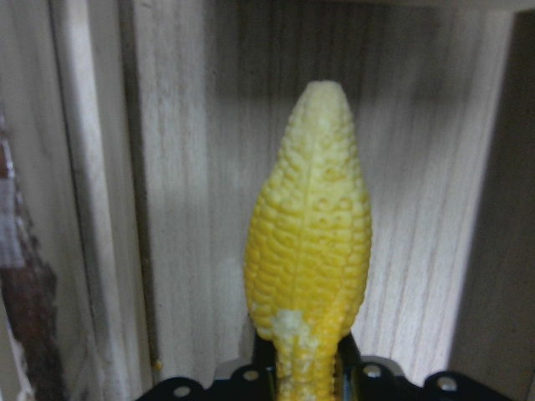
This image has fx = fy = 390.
**Question:** from the fingertips, is the corn at (309, 241) under 2 inches away
Return a boolean.
**Answer:** False

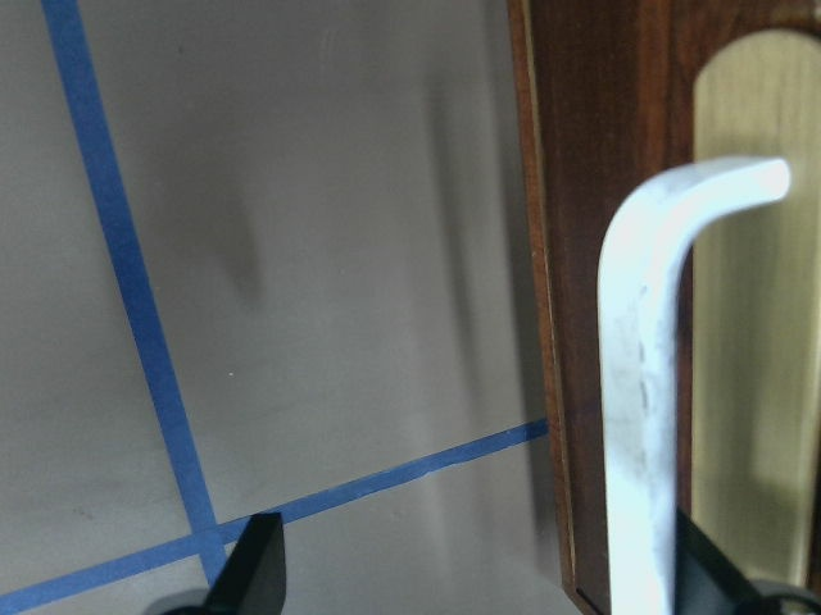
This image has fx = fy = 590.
**Question:** from the fingertips, is the white handle at (654, 229) under 2.7 inches away
Return a boolean.
**Answer:** False

